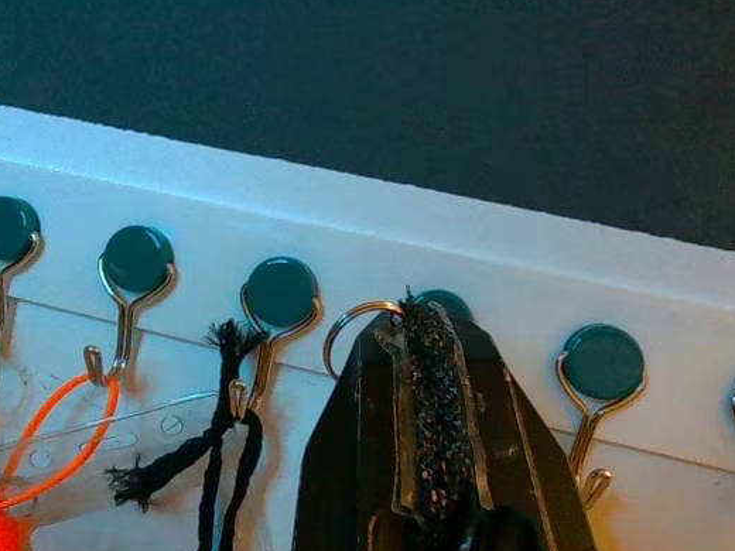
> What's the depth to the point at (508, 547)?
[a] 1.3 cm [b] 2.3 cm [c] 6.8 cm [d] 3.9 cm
c
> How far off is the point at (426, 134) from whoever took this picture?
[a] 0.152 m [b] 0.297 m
a
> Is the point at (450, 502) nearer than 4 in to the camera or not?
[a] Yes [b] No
a
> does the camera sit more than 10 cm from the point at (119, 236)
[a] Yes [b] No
a
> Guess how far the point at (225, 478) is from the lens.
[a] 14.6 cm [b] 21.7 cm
a
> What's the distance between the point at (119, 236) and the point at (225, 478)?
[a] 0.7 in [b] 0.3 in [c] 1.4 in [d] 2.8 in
d
